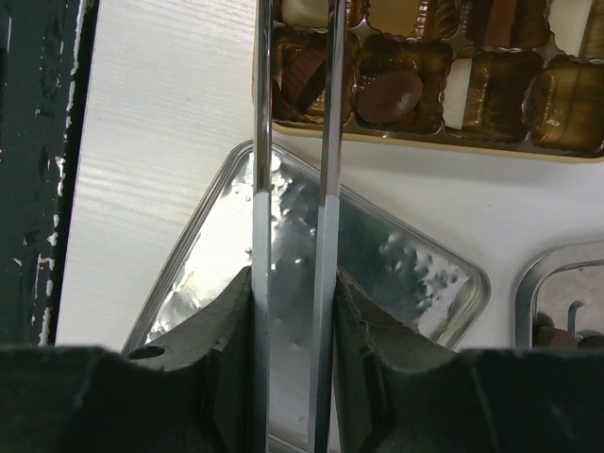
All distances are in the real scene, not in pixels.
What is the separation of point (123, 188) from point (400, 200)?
17.1 centimetres

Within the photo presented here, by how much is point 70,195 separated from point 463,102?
0.233 meters

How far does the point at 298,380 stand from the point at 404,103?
19.0 centimetres

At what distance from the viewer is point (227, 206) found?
251 millimetres

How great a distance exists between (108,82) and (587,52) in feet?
0.848

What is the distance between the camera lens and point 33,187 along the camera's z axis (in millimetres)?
248

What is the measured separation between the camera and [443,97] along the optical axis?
0.203 m

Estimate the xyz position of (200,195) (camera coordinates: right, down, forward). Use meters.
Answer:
(-0.062, -0.019, 0.251)

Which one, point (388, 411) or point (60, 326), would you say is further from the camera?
point (60, 326)

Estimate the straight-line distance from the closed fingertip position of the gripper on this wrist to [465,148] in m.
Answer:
0.107

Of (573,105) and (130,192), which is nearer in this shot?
(573,105)

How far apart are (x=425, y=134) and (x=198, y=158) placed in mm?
132

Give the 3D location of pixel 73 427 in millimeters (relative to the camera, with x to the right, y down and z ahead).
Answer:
(-18, 15, 31)

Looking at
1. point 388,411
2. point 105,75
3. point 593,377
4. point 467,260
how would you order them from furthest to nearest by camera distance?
point 467,260, point 105,75, point 388,411, point 593,377

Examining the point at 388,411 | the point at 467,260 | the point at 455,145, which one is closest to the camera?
the point at 388,411

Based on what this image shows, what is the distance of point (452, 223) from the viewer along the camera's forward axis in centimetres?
25.7

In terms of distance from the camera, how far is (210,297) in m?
0.264

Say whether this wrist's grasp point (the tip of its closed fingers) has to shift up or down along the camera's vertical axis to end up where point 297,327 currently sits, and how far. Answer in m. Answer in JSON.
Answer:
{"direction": "down", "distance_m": 0.050}

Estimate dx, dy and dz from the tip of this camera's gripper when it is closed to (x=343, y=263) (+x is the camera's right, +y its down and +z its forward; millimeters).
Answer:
(29, 6, 110)

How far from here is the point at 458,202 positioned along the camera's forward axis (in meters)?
0.254

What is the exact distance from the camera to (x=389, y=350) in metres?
0.074

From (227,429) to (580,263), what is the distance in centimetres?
26.7

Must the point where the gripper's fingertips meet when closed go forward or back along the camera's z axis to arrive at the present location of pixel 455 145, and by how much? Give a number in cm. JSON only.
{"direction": "forward", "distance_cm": 4.5}

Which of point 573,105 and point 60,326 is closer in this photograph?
point 573,105

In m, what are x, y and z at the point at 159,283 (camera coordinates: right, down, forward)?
(-0.091, 0.037, 0.261)

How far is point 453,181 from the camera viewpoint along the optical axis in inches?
9.88

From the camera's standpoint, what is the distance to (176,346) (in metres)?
0.076
